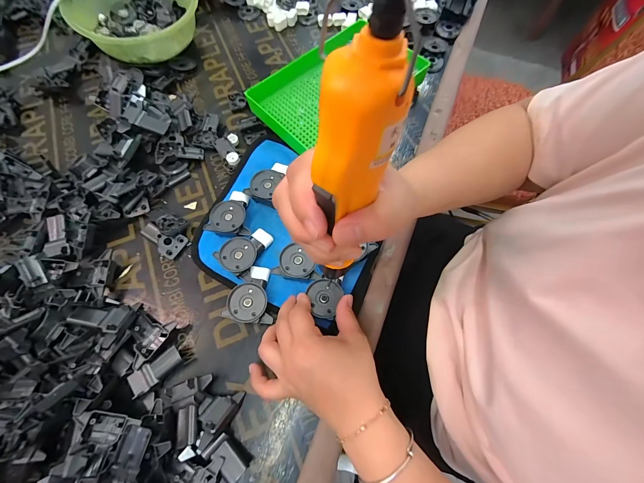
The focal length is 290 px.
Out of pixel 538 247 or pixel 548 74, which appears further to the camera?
pixel 548 74

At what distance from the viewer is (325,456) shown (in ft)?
0.901

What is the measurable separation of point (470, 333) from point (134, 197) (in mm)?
427

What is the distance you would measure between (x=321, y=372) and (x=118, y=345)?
0.231 metres

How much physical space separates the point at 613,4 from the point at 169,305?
75.41 inches

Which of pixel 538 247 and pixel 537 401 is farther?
pixel 538 247

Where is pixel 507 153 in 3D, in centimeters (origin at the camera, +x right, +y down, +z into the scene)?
(17.1, -8.2, 26.7)

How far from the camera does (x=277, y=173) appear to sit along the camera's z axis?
0.383 metres

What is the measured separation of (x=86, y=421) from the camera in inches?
10.54

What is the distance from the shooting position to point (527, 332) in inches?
8.39

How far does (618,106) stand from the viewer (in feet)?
0.700

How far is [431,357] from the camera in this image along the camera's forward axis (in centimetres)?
29.4

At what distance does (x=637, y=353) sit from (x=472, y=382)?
4.48 inches

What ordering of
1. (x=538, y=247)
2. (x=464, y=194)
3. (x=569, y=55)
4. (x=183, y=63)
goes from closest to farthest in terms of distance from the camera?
(x=538, y=247), (x=464, y=194), (x=183, y=63), (x=569, y=55)

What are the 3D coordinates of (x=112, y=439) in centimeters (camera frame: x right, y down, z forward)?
(-19.6, 18.5, 27.1)

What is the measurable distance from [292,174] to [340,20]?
1.655 ft

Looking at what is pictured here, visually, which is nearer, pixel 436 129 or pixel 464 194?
pixel 464 194

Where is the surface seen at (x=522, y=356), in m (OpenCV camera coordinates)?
(0.148, 0.085, 0.213)

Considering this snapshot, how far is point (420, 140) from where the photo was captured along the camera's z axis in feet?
1.404

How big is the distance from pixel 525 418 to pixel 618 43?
96.0 centimetres

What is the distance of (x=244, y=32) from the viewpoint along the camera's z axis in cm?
52.0

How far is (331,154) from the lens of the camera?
0.122m

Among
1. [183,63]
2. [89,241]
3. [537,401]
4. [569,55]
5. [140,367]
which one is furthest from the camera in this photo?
[569,55]
